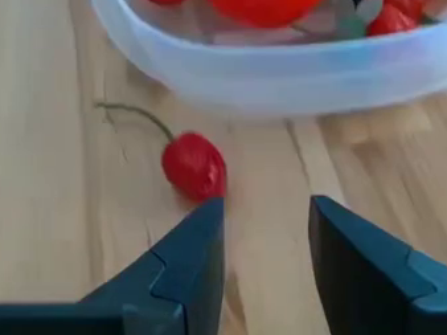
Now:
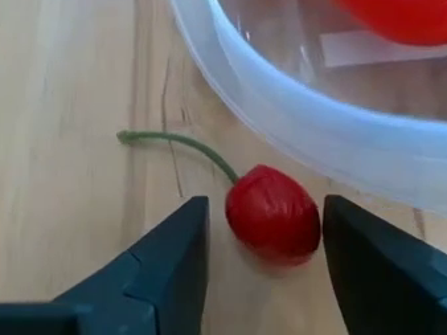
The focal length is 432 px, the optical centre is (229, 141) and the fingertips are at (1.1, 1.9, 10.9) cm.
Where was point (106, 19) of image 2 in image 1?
[54, 49]
